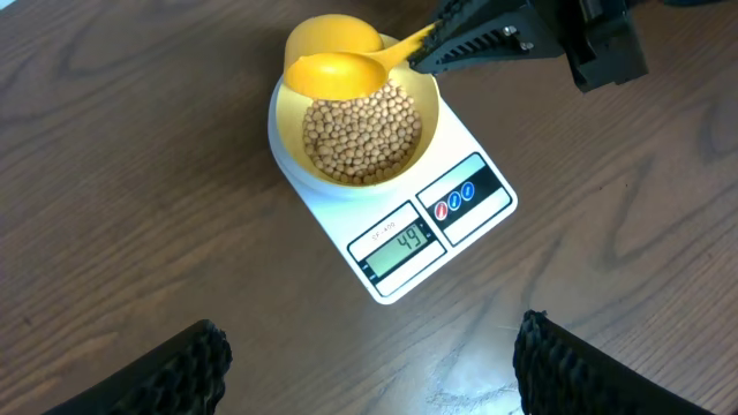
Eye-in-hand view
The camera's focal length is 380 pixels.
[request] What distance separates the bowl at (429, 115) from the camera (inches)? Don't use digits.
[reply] eleven inches
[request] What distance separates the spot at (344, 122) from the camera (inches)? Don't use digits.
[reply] twelve inches
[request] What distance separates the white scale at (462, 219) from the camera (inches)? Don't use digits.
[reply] thirteen inches
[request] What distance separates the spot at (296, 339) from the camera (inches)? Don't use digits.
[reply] thirteen inches
